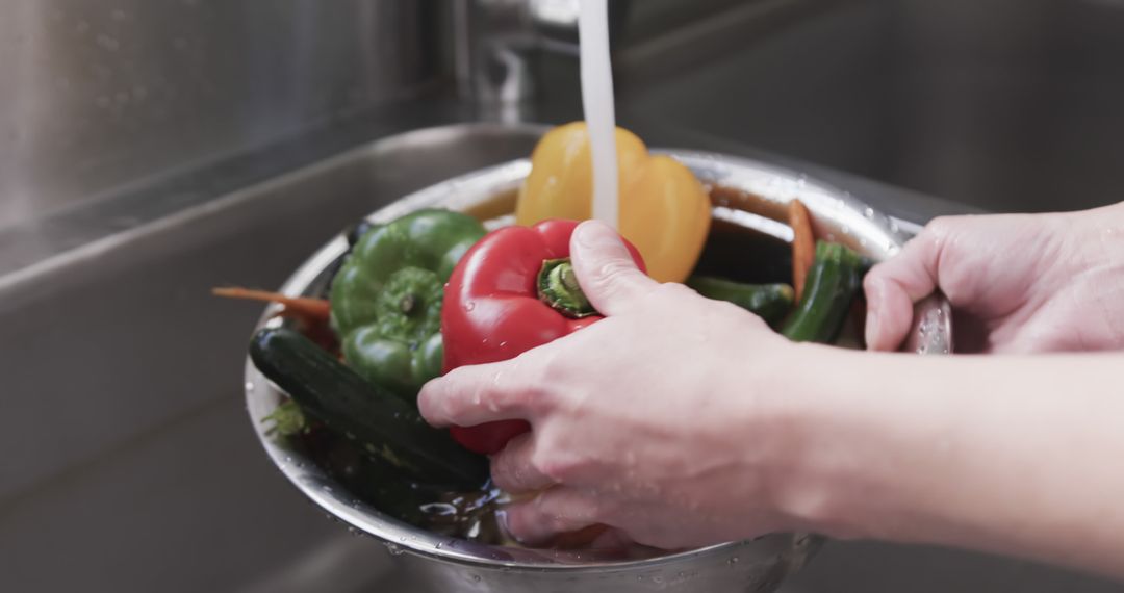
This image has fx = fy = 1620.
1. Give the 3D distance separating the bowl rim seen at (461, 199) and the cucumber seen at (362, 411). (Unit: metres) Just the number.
0.155
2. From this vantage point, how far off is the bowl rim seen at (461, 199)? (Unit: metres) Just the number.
0.785
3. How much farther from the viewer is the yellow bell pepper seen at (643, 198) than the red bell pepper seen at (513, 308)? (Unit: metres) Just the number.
0.112
